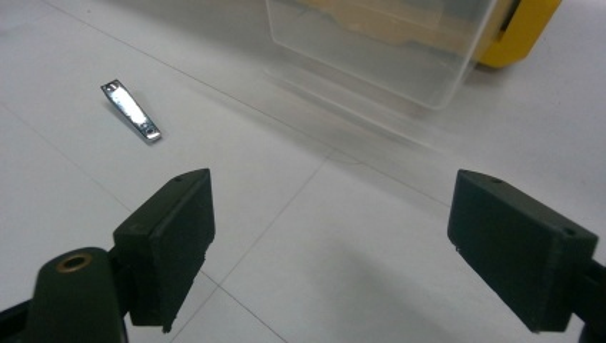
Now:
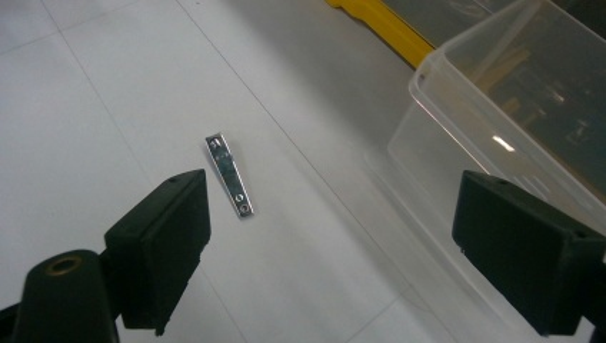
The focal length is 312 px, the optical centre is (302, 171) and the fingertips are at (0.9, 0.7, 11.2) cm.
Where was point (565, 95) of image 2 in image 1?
out of view
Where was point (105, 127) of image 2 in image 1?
out of view
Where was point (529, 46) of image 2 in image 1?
out of view
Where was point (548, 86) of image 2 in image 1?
out of view
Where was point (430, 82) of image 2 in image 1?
out of view
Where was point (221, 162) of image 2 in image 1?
[119, 102]
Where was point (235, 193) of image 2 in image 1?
[138, 125]
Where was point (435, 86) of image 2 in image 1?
out of view
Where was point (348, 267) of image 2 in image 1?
[268, 153]
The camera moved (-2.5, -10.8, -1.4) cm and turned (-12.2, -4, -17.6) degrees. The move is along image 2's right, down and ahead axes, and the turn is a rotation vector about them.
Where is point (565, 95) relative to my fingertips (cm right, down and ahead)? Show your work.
Match in image 1: out of view, so can't triangulate
Estimated depth ≈ 18.9 cm
Right of the camera ≈ 16.1 cm
Down from the camera ≈ -4.7 cm
Offset = (right, down, depth) − fingertips = (16.1, -4.7, 18.9) − (0.9, 0.7, 11.2) = (15.2, -5.4, 7.7) cm
Between the fingers? no
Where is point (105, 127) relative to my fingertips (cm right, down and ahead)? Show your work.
Match in image 1: out of view, so can't triangulate
Estimated depth ≈ 21.3 cm
Right of the camera ≈ -13.6 cm
Down from the camera ≈ -3.0 cm
Offset = (right, down, depth) − fingertips = (-13.6, -3.0, 21.3) − (0.9, 0.7, 11.2) = (-14.5, -3.7, 10.1) cm
Between the fingers? no
